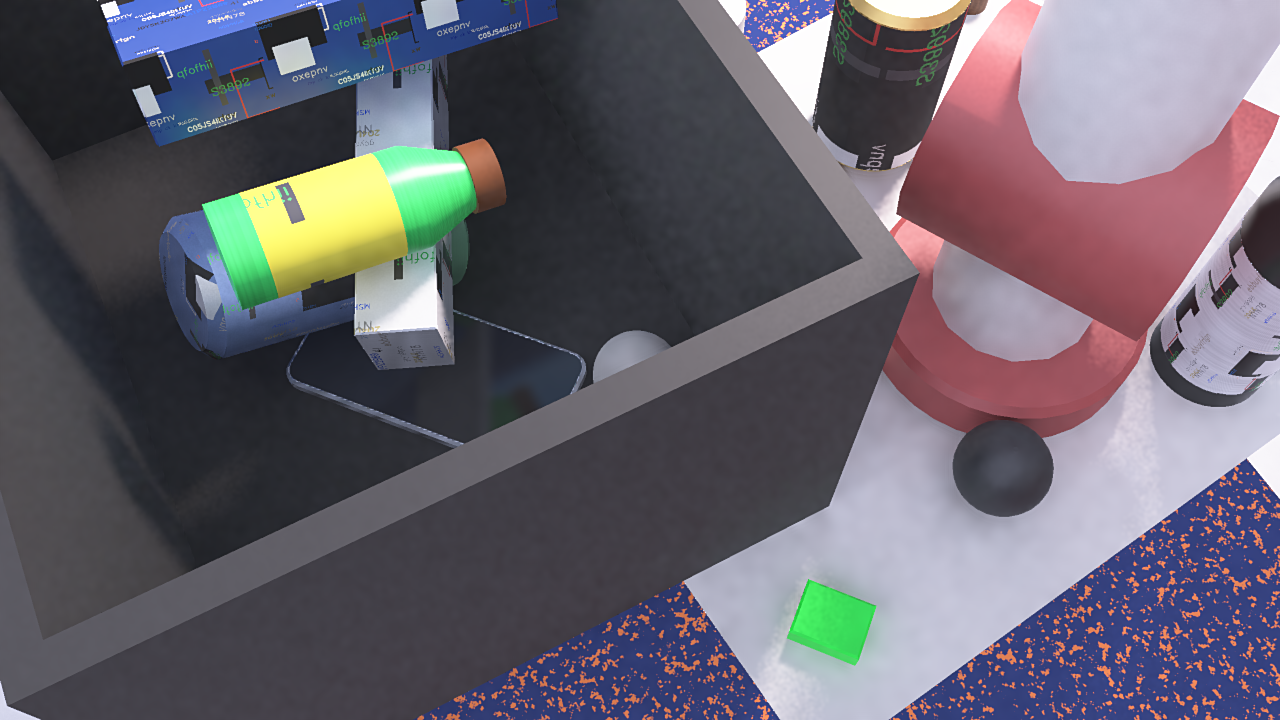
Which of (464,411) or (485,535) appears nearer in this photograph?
(485,535)

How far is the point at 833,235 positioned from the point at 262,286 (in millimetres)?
227

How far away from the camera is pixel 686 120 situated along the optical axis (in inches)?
19.27

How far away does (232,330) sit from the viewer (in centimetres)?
53.1

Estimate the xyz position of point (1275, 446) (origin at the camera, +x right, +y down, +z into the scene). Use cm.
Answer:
(70.6, 9.6, 130.5)

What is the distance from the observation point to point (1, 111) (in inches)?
23.72

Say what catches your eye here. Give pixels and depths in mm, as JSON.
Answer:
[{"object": "ball", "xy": [1003, 468], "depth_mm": 542}, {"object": "bottle", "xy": [349, 216], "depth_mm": 473}]

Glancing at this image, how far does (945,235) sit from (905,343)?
8.4cm

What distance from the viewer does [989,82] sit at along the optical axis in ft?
1.532

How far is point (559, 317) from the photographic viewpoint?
62.8cm

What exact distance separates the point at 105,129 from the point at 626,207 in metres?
0.308

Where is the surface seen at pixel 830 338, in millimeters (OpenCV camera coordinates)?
(64, -7, 395)

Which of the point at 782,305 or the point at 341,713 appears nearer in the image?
the point at 782,305

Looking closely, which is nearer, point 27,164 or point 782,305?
point 782,305

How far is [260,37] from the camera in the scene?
46.6 centimetres

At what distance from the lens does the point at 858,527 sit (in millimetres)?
576

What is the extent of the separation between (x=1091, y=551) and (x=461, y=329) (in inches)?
13.14

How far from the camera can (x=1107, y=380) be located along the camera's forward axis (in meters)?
0.572
